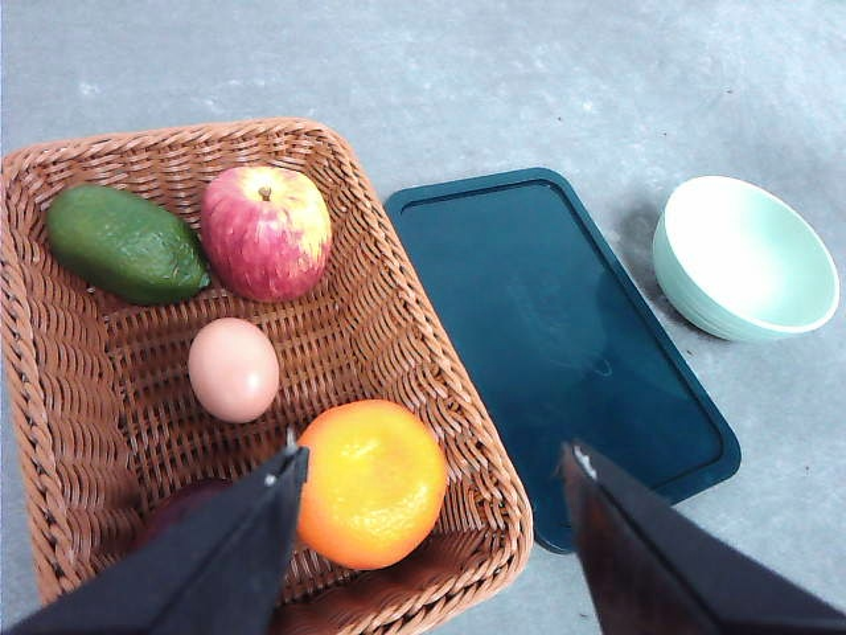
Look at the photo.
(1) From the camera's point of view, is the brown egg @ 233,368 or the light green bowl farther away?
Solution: The light green bowl
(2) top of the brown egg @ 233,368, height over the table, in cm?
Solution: 5.2 cm
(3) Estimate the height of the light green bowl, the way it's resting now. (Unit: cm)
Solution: 5.5 cm
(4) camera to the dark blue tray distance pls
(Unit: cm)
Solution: 41.6 cm
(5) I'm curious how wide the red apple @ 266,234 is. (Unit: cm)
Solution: 6.8 cm
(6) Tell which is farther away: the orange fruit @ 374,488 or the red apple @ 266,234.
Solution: The red apple
